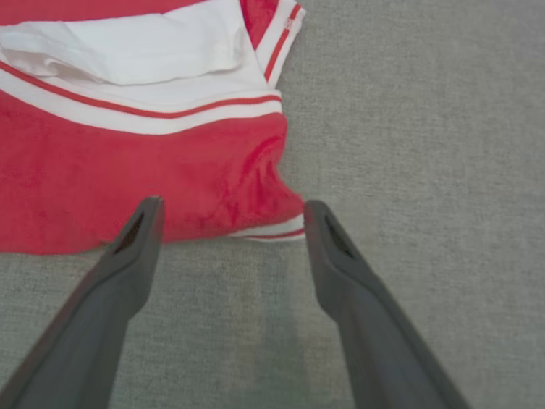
Q: how far apart point (x=76, y=209) and point (x=45, y=184)
Answer in centimetres. Tell me briefly.
A: The distance from point (x=76, y=209) to point (x=45, y=184) is 2.1 centimetres.
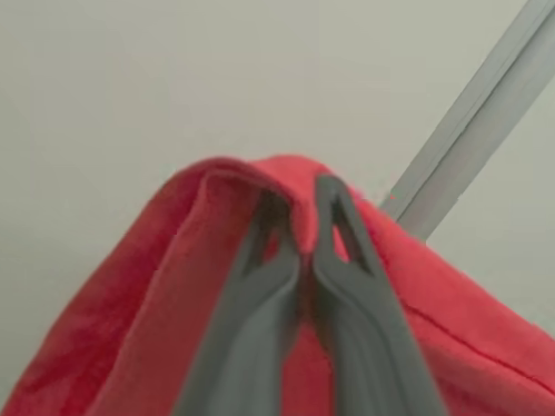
Q: how far apart point (x=18, y=336) and point (x=83, y=58)
Answer in centimetres. Tell me briefly.
A: The distance from point (x=18, y=336) to point (x=83, y=58) is 25.2 centimetres.
